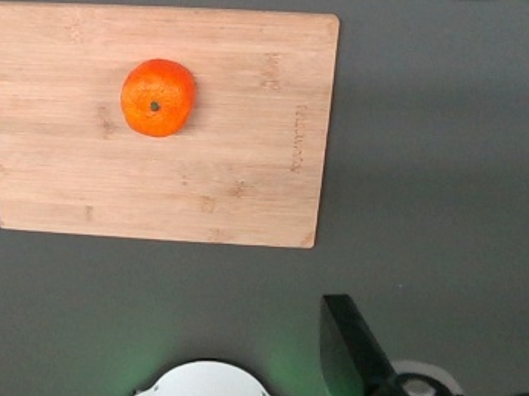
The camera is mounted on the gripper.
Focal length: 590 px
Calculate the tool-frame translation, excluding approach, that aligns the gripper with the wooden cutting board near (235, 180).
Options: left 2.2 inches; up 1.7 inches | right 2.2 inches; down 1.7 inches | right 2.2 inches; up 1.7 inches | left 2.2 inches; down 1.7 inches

right 2.2 inches; down 1.7 inches

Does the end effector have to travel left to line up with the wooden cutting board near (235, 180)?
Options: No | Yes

No

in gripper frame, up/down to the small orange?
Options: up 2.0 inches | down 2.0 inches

up 2.0 inches

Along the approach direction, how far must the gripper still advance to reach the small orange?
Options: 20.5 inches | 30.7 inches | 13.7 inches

13.7 inches

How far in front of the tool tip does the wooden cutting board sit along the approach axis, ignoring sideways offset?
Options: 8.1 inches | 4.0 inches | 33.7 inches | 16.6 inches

16.6 inches

